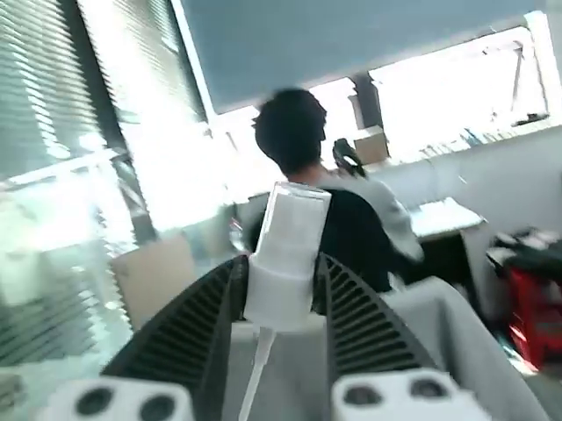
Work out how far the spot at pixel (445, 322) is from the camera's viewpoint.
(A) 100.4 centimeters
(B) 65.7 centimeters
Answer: B
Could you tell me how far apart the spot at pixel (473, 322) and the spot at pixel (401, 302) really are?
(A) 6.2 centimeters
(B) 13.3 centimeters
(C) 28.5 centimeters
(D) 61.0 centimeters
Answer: B
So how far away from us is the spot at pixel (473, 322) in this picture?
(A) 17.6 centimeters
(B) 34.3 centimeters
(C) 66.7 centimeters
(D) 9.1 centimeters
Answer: C
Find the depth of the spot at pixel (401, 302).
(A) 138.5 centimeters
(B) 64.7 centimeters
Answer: B
